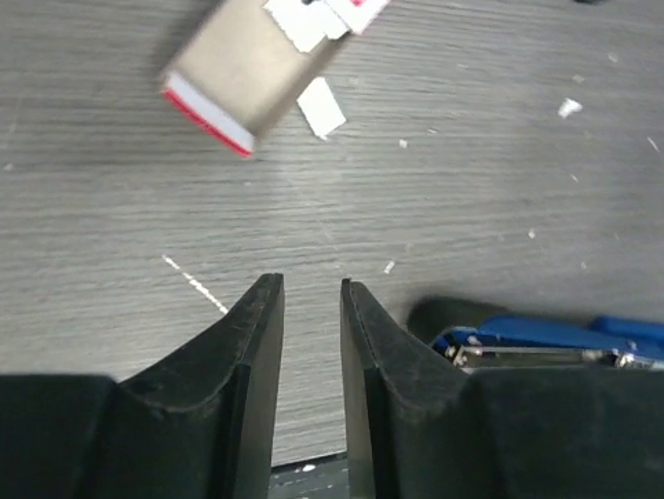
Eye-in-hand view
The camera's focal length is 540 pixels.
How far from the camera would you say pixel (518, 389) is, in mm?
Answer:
35 mm, roughly.
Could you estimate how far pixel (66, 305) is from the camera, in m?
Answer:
The depth is 0.193 m.
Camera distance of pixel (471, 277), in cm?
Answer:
Pixel (471, 277) sits about 26.6 cm away.
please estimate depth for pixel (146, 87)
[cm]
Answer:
16.7 cm, roughly.
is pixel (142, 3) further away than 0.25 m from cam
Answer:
no
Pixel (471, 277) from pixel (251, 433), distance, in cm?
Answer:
About 19.9 cm apart.
